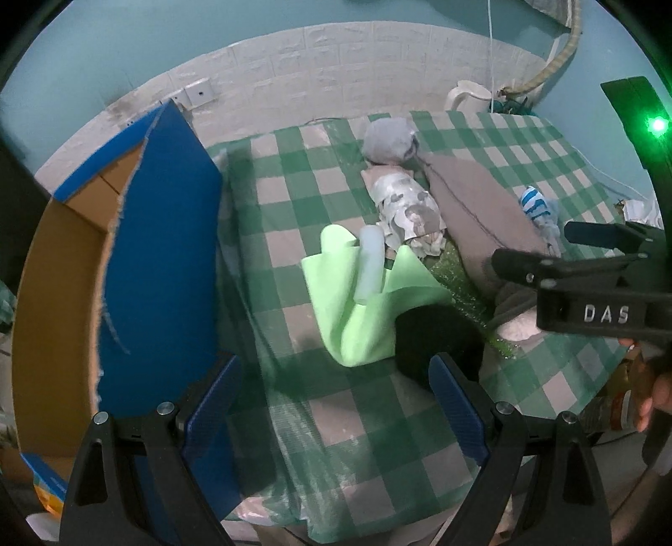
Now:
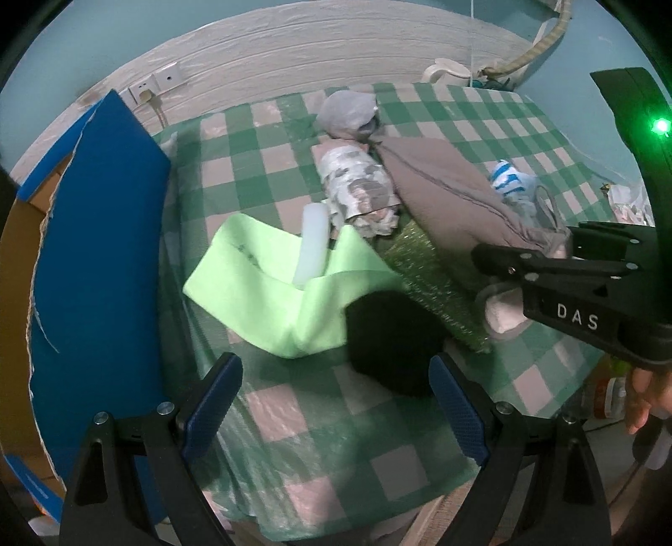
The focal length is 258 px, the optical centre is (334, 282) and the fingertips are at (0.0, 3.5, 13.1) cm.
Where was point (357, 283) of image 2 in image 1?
[412, 298]
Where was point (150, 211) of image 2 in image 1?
[205, 223]
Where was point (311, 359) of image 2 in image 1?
[370, 368]
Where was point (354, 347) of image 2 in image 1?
[401, 356]
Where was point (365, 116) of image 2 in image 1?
[407, 143]
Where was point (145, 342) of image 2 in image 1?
[205, 350]
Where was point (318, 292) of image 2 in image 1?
[378, 306]
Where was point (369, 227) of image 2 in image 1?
[422, 248]
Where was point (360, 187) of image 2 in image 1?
[416, 213]
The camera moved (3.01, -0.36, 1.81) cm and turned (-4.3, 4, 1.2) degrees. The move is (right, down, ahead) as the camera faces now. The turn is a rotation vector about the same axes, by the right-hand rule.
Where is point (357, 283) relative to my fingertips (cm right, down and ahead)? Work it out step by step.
Match in image 1: (412, 298)
Lens distortion: too large to triangulate
Estimated depth ~ 16.1 cm
Right of the camera = (x - centre x) * depth / focal length = (357 - 334) * 16.1 / 258 = 1.4 cm
Down from the camera = (y - centre y) * depth / focal length = (283 - 282) * 16.1 / 258 = 0.1 cm
From the fingertips = (right, down, depth) - fingertips = (1.4, 0.1, 16.1) - (0.0, 3.5, 13.1) = (1.4, -3.4, 3.0) cm
Would the fingertips close on that exact spot? no
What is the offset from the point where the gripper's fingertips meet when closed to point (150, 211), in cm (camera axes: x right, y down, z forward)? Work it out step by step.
Match in image 1: (205, 223)
Lens distortion: too large to triangulate
Estimated depth ~ 16.9 cm
Right of the camera ~ -15.3 cm
Down from the camera ~ -5.9 cm
From the fingertips = (right, down, depth) - fingertips = (-15.3, -5.9, 16.9) - (0.0, 3.5, 13.1) = (-15.3, -9.4, 3.8) cm
Would the fingertips close on that exact spot? no
